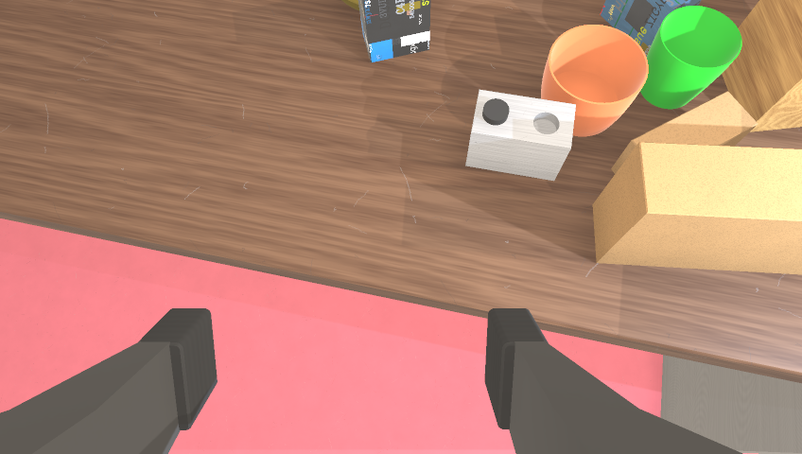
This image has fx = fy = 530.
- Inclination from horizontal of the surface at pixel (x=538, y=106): 0°
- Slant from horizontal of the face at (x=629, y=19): 90°
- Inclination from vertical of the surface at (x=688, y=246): 0°
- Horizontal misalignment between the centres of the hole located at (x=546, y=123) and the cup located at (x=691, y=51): 0.155 metres
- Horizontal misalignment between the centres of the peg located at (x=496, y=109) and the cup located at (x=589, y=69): 0.103 metres
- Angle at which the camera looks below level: 68°
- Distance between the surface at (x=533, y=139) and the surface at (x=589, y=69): 0.139 metres
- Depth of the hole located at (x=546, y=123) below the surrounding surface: 0.010 metres
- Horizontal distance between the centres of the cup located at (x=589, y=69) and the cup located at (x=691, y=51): 0.088 metres
